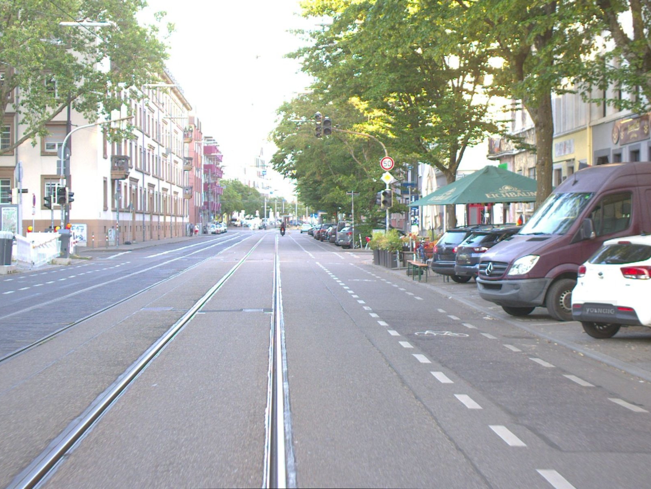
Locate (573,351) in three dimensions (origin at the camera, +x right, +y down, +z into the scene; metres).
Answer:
(3.25, 1.38, 18.33)

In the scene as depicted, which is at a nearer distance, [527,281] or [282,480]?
[282,480]

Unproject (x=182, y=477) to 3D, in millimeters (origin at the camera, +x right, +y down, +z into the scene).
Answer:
(-865, 1391, 8391)

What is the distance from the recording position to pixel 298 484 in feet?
27.1

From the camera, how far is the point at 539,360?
16.7 metres

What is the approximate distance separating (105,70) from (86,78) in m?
1.44

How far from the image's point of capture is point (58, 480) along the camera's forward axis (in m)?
8.36

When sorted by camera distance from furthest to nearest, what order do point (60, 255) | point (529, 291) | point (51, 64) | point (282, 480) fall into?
point (51, 64) > point (60, 255) > point (529, 291) > point (282, 480)

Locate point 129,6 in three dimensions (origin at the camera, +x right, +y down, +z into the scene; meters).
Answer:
(-10.98, -13.25, 77.97)

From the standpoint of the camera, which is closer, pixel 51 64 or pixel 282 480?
pixel 282 480

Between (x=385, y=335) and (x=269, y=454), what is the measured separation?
1050cm

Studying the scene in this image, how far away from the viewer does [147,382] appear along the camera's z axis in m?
13.3

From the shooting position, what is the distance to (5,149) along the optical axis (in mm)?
78204

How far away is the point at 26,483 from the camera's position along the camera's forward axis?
8.32m

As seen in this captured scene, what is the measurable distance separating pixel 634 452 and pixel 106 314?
15.0 metres

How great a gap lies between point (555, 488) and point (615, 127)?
38041mm

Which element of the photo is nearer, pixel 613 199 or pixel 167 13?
pixel 613 199

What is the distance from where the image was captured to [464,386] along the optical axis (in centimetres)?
1369

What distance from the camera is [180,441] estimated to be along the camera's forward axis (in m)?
9.81

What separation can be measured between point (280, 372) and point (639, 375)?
399 cm

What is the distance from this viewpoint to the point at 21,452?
9.35m

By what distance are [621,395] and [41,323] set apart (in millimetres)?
10643

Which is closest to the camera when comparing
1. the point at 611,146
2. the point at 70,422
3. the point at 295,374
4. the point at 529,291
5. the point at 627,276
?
the point at 70,422
